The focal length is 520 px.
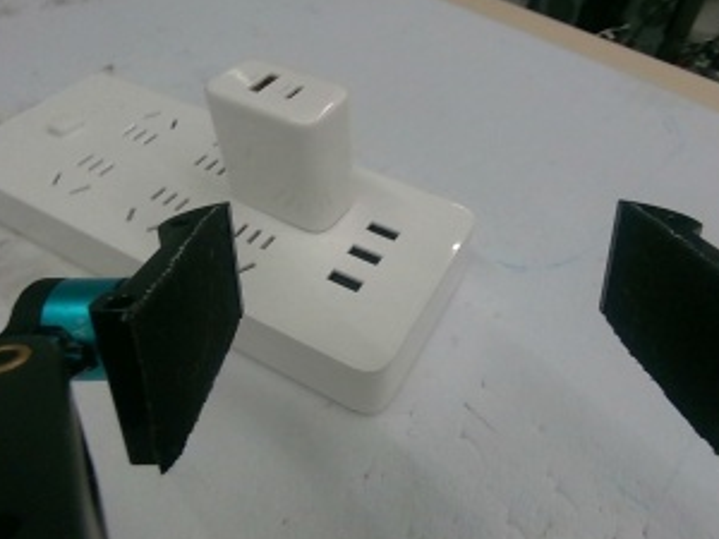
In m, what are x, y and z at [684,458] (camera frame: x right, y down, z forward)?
(0.110, 0.064, 0.172)

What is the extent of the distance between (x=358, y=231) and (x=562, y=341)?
91 mm

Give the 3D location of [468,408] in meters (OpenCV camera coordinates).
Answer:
(0.039, 0.049, 0.184)

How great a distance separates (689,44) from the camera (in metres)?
1.695

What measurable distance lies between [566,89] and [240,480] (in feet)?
0.965

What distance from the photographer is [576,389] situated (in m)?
0.189

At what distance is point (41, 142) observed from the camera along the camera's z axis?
234mm

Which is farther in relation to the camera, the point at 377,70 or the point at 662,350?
the point at 377,70

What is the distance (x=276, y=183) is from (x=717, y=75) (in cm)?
186.8

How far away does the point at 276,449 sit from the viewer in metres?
0.175

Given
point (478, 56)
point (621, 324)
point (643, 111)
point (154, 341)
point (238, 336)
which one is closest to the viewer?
point (154, 341)

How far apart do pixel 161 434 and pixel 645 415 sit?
0.556 ft

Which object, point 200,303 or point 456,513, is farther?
point 456,513

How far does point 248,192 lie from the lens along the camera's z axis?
20.2 cm

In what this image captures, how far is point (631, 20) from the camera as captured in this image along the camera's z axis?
1.411 meters

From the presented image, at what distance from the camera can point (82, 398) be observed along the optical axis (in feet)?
0.611

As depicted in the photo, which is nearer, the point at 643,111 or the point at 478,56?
the point at 643,111

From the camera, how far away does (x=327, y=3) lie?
1.322 ft

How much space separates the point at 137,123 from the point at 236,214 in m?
0.081

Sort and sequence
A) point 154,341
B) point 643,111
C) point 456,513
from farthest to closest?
1. point 643,111
2. point 456,513
3. point 154,341

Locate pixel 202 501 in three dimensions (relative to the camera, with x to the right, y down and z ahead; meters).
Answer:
(-0.048, 0.072, 0.164)

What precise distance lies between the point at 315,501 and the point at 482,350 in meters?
0.082

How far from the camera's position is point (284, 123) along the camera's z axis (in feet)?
0.540
